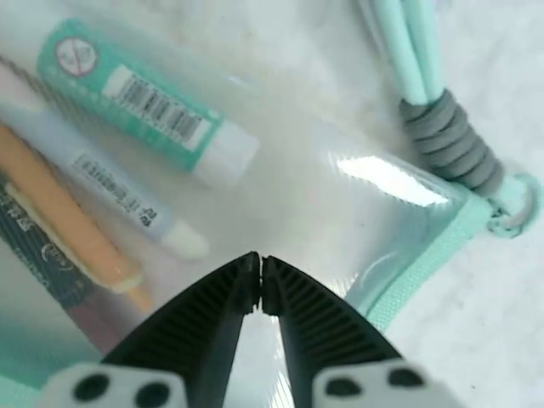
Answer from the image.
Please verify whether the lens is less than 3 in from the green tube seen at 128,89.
No.
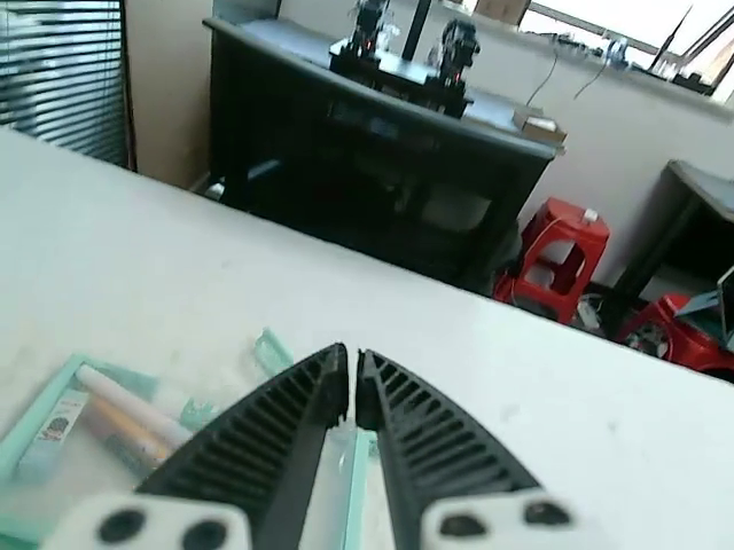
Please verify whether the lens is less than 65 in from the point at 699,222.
No.
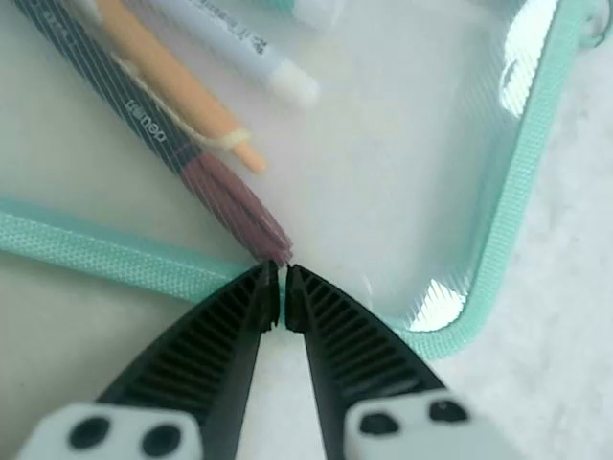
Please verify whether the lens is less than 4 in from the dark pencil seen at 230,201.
No.
